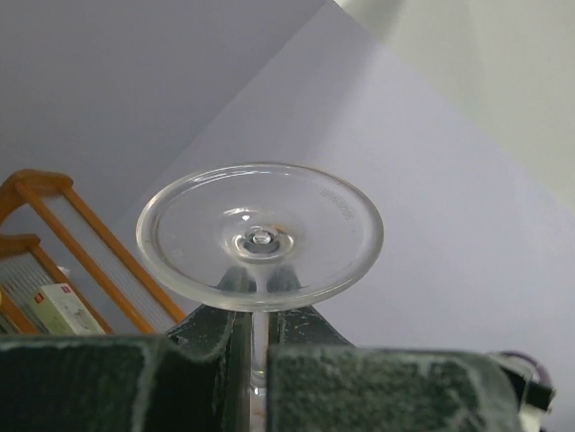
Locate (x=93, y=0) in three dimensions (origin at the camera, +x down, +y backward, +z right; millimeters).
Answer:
(-301, -543, -272)

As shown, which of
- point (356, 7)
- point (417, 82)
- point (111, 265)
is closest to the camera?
point (111, 265)

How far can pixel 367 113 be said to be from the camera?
79.7cm

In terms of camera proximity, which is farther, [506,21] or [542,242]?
[506,21]

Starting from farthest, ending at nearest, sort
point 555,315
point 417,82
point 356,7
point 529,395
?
point 356,7 → point 417,82 → point 555,315 → point 529,395

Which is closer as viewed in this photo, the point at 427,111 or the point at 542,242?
the point at 542,242

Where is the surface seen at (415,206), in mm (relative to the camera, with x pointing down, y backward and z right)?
(-19, -756, 249)

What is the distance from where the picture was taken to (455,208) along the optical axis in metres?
0.740

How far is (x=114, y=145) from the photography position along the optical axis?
2.478ft

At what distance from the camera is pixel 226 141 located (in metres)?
0.868

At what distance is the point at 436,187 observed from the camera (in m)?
0.752

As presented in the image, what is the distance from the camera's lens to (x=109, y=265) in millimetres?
542

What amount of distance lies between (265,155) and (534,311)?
1.957ft

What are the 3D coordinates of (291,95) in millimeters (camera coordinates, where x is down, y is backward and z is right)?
(-257, -840, 9)

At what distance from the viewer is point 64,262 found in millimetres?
766

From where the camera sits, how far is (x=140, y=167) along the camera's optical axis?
0.846 m

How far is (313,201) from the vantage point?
11.7 cm

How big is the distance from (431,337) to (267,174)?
703 mm

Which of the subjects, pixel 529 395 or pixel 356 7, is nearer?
pixel 529 395

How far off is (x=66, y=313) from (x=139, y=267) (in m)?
0.115

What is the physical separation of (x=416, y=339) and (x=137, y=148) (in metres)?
0.673

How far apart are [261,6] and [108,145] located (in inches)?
15.48

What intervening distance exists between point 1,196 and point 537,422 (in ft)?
2.166
